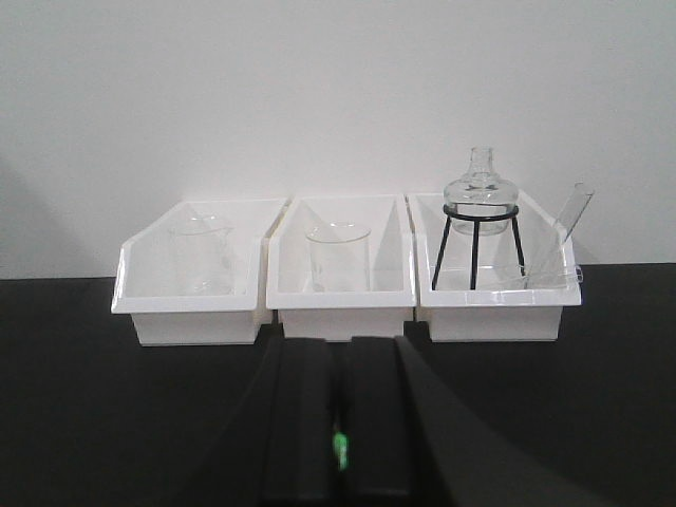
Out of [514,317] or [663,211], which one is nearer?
[514,317]

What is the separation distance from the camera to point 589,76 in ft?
2.160

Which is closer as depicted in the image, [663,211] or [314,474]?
[314,474]

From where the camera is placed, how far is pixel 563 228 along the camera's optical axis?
529 millimetres

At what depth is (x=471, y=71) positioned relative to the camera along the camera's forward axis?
664mm

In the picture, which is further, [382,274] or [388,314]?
[382,274]

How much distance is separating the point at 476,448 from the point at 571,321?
1.852 feet

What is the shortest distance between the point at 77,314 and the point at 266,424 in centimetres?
66.6

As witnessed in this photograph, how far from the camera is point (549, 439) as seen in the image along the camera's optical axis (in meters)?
0.406

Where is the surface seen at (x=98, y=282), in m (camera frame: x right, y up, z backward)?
(-0.347, -0.067, -0.763)

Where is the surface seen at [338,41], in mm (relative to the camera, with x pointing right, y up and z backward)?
(1, 247, -662)

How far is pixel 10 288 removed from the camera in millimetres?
760

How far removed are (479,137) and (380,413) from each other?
25.40 inches

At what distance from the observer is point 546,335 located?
540 mm

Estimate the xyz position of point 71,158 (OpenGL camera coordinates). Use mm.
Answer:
(-373, 109, -735)

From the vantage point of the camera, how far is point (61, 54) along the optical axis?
0.693 meters

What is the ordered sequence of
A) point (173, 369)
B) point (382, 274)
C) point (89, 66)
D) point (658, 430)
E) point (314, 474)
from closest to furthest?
point (314, 474)
point (658, 430)
point (173, 369)
point (382, 274)
point (89, 66)

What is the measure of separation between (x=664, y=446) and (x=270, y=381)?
0.413 metres

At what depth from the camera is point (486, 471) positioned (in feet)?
0.223

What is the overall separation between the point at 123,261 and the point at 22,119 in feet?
1.051

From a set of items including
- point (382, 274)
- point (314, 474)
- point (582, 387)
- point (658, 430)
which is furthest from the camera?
point (382, 274)

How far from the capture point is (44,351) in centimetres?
58.0

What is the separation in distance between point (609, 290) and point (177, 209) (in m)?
0.564
